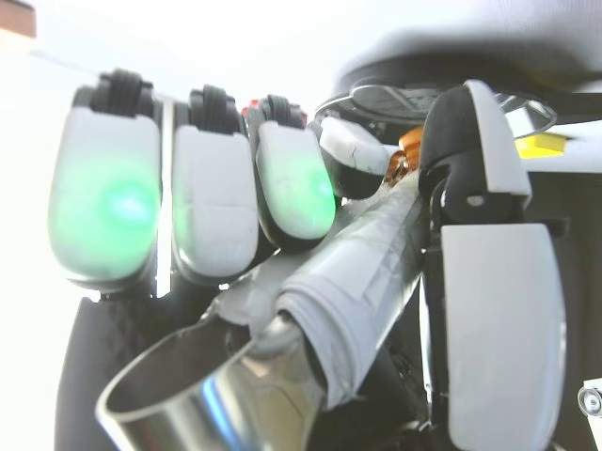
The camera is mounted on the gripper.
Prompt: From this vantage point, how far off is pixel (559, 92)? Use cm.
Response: Approximately 16.0 centimetres.

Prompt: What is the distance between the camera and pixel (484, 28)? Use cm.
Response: Approximately 12.5 centimetres.

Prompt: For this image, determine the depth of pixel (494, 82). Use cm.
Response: Approximately 15.0 centimetres.

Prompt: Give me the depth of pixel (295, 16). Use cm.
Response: Approximately 13.7 centimetres.

